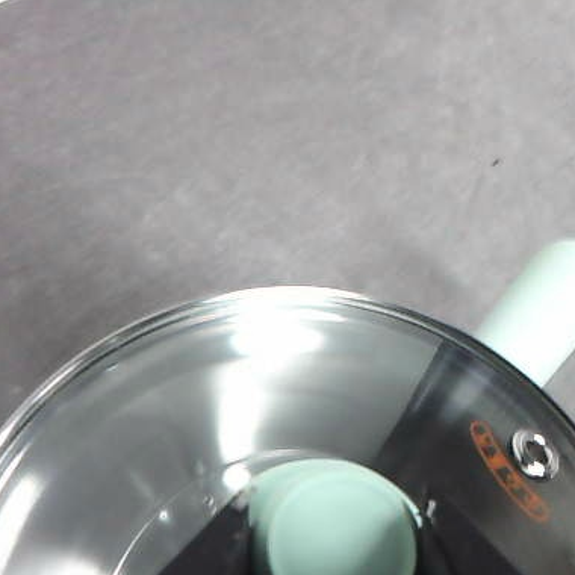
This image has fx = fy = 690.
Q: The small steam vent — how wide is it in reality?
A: 14 millimeters
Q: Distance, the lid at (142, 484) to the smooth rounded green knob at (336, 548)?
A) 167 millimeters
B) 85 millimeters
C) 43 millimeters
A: B)
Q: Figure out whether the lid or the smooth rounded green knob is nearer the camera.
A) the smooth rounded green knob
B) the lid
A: A)
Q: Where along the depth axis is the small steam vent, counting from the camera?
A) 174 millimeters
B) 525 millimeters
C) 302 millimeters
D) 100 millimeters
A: A)
